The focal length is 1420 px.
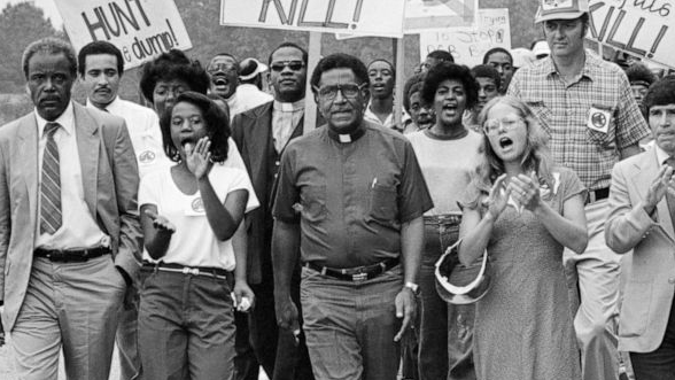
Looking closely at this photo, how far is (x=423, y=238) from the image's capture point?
6702 mm

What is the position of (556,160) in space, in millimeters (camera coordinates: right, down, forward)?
(1177, -161, 7612)

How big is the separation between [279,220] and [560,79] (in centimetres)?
187

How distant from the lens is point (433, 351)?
7950mm

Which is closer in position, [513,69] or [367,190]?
[367,190]

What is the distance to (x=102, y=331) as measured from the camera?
6.63 meters

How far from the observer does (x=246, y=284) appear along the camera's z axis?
22.8 feet

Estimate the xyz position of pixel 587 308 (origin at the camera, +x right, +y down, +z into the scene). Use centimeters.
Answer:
(130, 61, 734)

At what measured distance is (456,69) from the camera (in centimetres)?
792

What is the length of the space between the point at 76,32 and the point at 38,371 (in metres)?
4.95

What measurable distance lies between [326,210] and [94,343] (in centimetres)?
123

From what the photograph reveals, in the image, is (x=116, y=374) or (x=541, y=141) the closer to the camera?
(x=541, y=141)

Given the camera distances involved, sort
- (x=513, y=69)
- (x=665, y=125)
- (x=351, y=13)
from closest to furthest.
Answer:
(x=665, y=125), (x=351, y=13), (x=513, y=69)

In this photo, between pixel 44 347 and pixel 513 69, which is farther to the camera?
pixel 513 69

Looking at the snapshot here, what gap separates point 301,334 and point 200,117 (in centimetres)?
135

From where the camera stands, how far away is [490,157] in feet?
20.9

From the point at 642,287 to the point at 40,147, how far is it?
2845 millimetres

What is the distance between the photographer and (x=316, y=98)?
7610 millimetres

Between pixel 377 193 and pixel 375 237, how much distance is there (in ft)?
0.67

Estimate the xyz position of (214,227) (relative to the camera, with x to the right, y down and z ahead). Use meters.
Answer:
(-0.58, 0.18, 6.70)

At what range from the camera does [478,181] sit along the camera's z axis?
6307 millimetres

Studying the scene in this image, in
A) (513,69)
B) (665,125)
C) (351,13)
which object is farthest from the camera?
(513,69)

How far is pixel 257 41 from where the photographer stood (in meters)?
74.0
